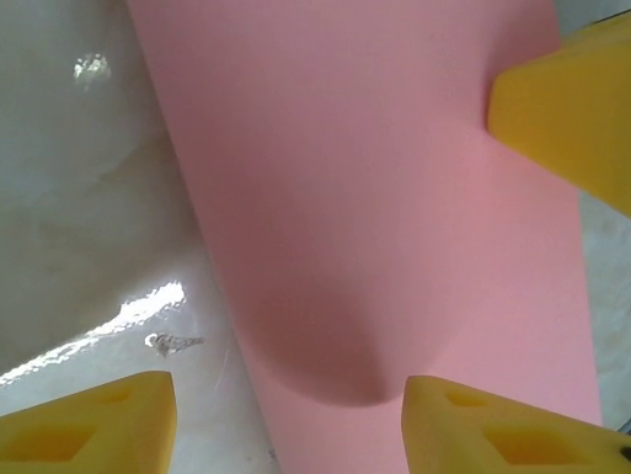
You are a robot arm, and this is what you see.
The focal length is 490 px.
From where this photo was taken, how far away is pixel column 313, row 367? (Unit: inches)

approximately 4.4 in

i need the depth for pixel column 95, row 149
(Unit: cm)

approximately 9.4 cm

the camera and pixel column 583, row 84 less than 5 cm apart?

nope

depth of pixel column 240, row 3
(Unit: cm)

approximately 8.6 cm

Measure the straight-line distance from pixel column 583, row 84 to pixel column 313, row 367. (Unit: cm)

approximately 7.7 cm

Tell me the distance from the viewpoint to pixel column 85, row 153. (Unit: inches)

approximately 3.7 in

